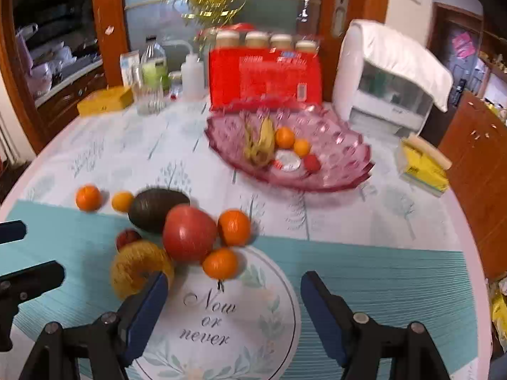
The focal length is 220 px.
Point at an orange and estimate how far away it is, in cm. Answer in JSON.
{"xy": [234, 225], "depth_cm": 24.2}
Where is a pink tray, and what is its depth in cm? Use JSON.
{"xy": [344, 156], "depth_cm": 33.4}
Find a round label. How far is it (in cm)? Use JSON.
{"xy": [216, 350], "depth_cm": 19.4}
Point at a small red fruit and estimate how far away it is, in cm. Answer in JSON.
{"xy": [311, 162], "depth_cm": 33.1}
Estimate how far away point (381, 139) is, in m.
0.455
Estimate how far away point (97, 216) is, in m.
0.289
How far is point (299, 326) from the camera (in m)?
0.209
